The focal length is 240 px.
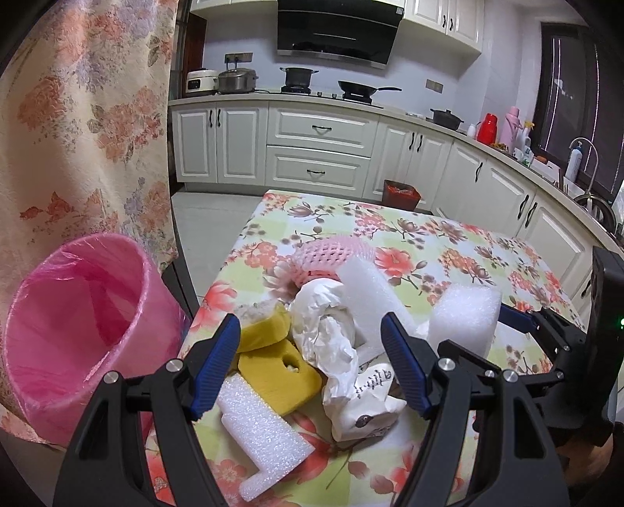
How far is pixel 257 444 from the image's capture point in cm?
12.0

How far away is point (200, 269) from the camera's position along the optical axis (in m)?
1.146

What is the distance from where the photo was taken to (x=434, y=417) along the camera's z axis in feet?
0.184

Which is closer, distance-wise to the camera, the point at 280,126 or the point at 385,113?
the point at 385,113

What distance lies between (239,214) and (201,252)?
445mm

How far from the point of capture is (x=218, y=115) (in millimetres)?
1379

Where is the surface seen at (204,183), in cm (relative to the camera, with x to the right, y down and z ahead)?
(-84.6, -58.8, 173.7)

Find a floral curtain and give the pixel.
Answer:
[77,117]

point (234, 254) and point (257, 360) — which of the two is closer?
point (257, 360)

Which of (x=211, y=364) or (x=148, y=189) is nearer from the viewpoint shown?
(x=211, y=364)

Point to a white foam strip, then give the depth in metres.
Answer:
(261,428), 0.130 metres

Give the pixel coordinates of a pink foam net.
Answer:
[331,255]

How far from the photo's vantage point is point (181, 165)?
1.611 metres

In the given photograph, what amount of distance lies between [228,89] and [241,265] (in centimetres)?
169.1

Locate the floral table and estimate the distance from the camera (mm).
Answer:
[448,250], 411 mm

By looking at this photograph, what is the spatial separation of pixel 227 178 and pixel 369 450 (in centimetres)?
184.3

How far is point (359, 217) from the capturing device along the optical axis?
1.524 ft

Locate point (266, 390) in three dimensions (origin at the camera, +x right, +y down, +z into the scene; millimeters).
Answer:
(-35, 107, 170)

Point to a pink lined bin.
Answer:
(74,332)

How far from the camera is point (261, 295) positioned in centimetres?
28.6

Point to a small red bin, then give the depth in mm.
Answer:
[401,192], 1488 mm

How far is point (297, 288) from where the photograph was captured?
0.990ft
